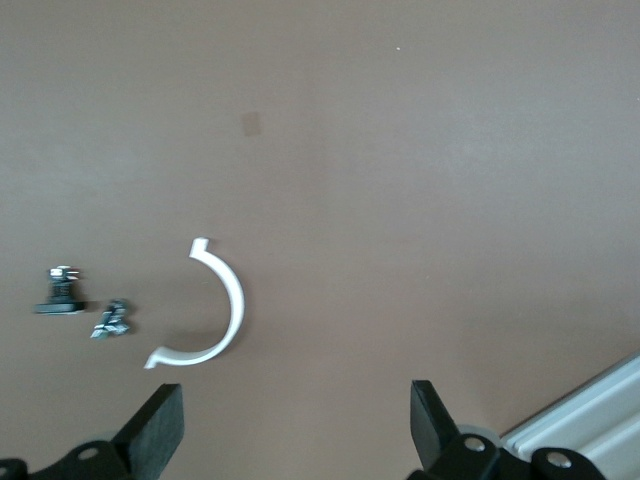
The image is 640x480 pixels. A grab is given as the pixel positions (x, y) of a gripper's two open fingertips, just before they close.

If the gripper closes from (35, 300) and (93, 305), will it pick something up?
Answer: Yes

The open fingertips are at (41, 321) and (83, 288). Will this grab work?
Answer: Yes

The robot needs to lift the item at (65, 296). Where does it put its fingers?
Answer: [[33, 310], [86, 289]]

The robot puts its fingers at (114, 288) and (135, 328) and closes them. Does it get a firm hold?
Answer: No

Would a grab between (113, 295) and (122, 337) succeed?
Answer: Yes

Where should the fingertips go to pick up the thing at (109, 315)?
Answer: [[100, 345], [120, 293]]

